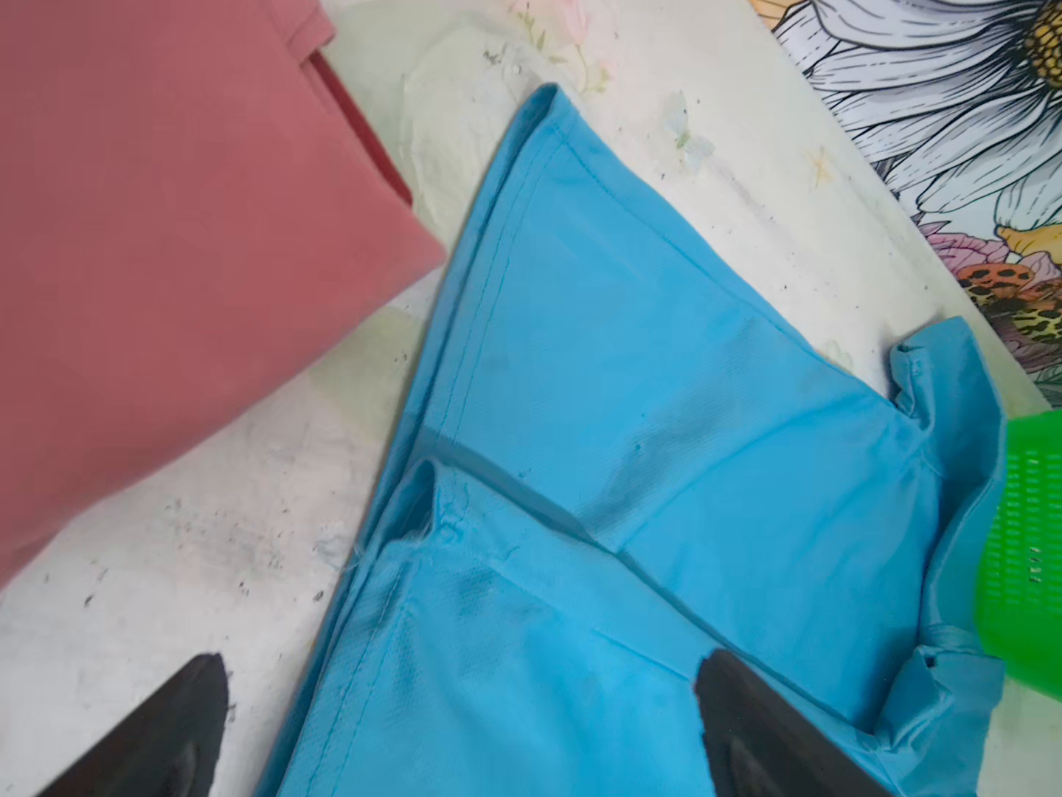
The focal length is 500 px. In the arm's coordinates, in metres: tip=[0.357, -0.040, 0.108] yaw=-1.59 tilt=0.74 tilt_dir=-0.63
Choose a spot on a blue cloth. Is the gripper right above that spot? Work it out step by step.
Blue cloth: pixel (653, 492)
Where the gripper would land: (334, 580)
Error right in the image ≈ 0.161 m
Error up in the image ≈ 0.026 m
Image right, in the arm's axes = (cos(yaw), sin(yaw)) = (cos(-1.59), sin(-1.59)) = (-0.019, -1.000)
Image up, in the arm's axes = (-sin(yaw), cos(yaw)) = (1.000, -0.019)
Move = error right × image right + error up × image up = 0.161 × (-0.019, -1.000) + 0.026 × (1.000, -0.019) = (0.023, -0.161) m
New position = tip + move = (0.357, -0.040) + (0.023, -0.161) = (0.380, -0.201) m
Length of the move = √(0.023² + (-0.161)²) = 0.163 m
Lined up (within 0.02 m)? 0.163 ≥ 0.02, so no
